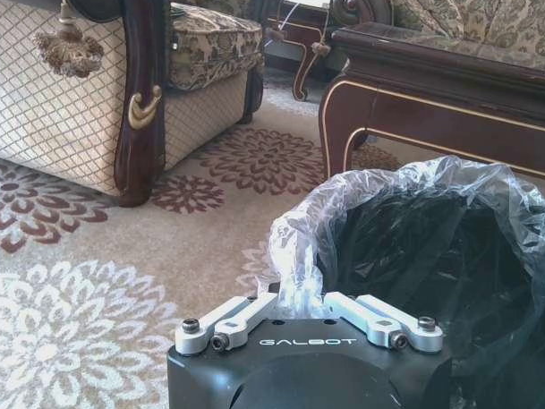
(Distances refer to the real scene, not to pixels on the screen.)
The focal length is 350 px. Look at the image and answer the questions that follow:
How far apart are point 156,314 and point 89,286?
0.499ft

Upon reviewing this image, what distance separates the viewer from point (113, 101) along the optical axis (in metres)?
0.773

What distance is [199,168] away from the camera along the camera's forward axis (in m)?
1.177

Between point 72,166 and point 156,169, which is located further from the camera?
point 156,169

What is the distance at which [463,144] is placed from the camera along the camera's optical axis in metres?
0.766

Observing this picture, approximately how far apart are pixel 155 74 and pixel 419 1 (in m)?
1.469

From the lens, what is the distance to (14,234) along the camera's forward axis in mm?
782

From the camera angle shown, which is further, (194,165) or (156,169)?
(194,165)

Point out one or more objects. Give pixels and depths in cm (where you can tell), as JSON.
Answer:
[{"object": "liner", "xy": [299, 257]}, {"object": "tassel", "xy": [71, 50], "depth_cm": 56.8}]

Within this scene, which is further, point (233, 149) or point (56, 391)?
point (233, 149)

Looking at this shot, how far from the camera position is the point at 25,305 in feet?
2.093

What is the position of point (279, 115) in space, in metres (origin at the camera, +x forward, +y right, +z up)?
(1.790, 0.037, 0.452)

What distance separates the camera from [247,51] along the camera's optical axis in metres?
1.157

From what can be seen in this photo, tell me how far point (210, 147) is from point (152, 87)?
0.512 metres

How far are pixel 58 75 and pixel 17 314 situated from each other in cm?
50.5

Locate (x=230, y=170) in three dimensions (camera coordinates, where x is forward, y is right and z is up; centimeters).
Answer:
(120.2, -14.2, 11.5)

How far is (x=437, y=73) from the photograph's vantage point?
710mm

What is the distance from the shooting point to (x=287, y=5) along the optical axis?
183.0cm
